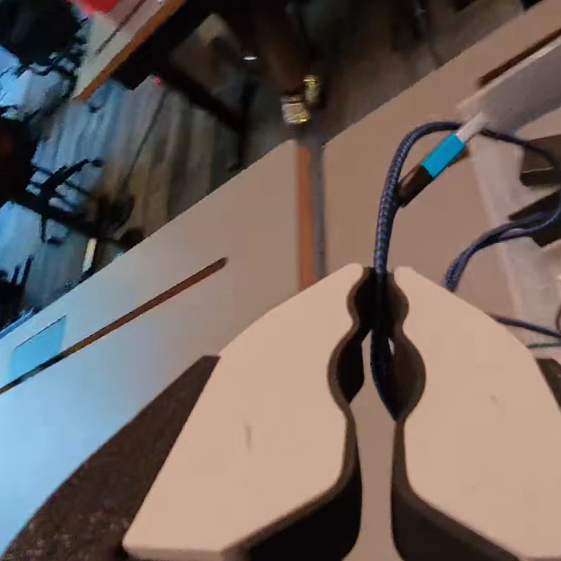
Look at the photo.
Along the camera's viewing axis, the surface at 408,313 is 10 cm out.
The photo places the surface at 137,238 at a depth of 310 cm.
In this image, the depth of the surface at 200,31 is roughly 289 cm.
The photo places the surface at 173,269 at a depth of 97 cm.
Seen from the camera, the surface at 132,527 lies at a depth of 7 cm.
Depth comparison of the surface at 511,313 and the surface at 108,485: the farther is the surface at 511,313.
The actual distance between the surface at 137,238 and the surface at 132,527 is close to 312 cm.
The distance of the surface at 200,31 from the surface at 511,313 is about 279 cm.
